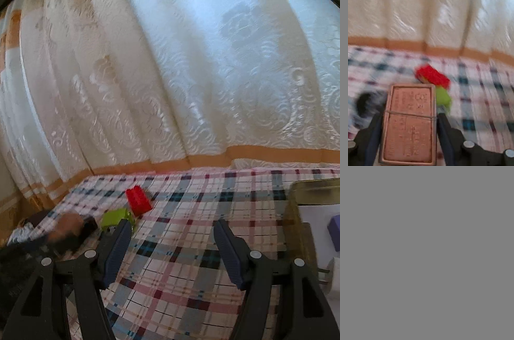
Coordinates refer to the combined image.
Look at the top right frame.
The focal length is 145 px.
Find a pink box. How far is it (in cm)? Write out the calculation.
Pixel: (409, 124)
Edges: (382, 125), (436, 125)
Apparent span = 436 - 382 = 54 px
Actual span: about 4.2 cm
Distance from the camera = focal length * actual span / apparent span = 145 * 4.2 / 54 = 11.3 cm
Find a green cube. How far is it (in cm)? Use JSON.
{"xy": [443, 97], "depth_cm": 19.4}
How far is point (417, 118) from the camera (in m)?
0.111
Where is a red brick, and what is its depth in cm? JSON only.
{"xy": [432, 76], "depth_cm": 25.0}
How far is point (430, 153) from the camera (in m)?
0.094
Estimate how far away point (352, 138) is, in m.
0.165
